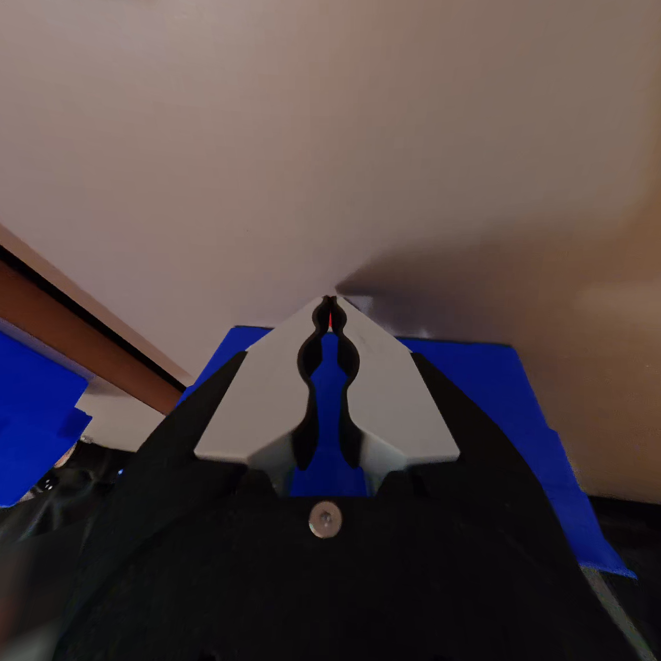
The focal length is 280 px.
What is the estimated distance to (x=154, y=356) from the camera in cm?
26.9

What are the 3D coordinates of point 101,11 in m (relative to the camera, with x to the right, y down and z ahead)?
(-0.069, -0.096, 0.083)

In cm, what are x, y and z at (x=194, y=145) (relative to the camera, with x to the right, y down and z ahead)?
(-5.3, -7.3, 10.9)

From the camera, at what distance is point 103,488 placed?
2.128 feet

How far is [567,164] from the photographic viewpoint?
3.64 inches

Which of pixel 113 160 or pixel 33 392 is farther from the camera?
pixel 33 392

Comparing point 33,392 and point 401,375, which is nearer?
point 401,375

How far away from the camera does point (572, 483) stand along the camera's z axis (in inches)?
4.57

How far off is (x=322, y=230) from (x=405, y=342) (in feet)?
0.288

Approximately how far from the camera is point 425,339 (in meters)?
0.177

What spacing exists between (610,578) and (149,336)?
2.082ft

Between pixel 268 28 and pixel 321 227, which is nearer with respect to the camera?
pixel 268 28

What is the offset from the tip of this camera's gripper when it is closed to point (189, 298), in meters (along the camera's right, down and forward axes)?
(-0.095, -0.007, 0.034)

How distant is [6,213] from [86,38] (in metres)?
0.125

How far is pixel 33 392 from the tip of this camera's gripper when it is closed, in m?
0.261

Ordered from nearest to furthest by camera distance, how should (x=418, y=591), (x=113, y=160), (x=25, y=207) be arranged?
(x=418, y=591)
(x=113, y=160)
(x=25, y=207)

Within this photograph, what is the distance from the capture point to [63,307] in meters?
0.227

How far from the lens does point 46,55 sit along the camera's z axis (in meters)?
0.094

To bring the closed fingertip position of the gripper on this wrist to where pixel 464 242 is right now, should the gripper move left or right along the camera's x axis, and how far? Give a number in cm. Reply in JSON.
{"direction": "right", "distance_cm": 5.8}

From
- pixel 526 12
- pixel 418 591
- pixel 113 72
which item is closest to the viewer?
pixel 418 591

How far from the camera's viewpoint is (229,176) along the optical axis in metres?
0.116

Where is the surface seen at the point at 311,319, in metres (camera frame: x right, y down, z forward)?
(-0.008, -0.004, 0.115)

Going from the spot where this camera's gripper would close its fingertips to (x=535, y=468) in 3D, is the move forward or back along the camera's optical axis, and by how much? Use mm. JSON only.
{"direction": "back", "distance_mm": 31}

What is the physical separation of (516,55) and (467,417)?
0.099 metres

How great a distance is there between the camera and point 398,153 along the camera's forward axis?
0.099 m

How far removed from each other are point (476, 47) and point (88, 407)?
0.467 metres

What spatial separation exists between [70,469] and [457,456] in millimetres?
882
